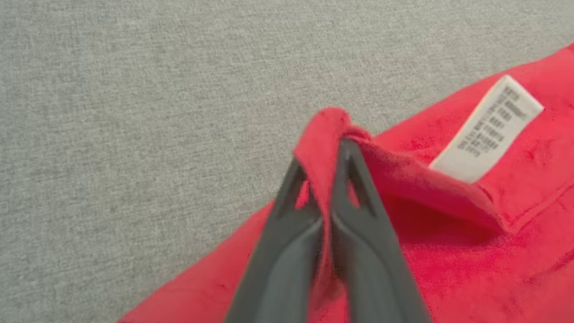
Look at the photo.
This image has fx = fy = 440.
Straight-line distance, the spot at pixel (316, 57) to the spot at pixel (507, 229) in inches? 4.5
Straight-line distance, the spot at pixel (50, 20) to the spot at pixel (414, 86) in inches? 6.7
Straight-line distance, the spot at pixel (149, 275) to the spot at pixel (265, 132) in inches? 2.8
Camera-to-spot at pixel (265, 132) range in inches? 7.2
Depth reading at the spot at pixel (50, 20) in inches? 7.6
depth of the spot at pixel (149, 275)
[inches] 5.8
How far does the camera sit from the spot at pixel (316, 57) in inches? 8.2
